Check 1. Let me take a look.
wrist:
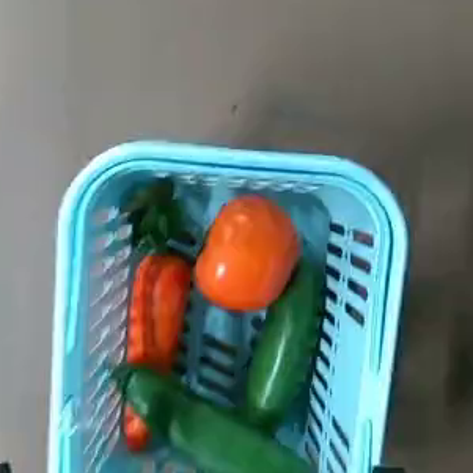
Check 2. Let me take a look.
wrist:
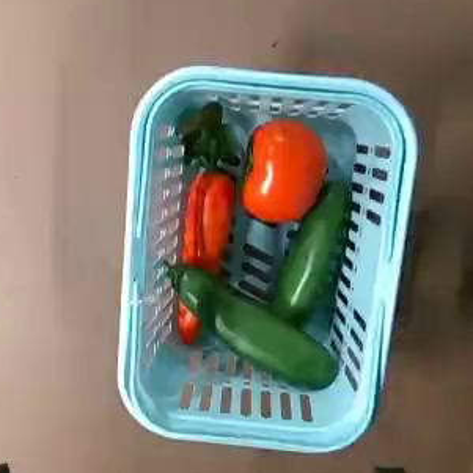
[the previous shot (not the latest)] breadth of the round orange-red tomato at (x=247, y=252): 6.8 cm.
